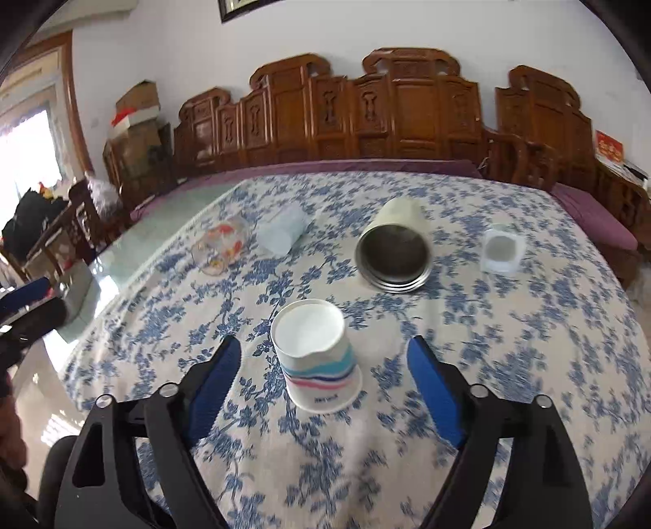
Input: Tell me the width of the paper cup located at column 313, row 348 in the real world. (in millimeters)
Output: 51
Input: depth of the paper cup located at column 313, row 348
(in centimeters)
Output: 15.8
